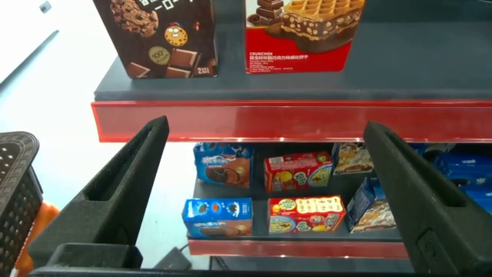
What is the length of the red carton at its widest or tallest, whichever is longer? Around 15.1 cm, longest side.
How far does the camera sit from the red carton? Maybe 55.6 cm.
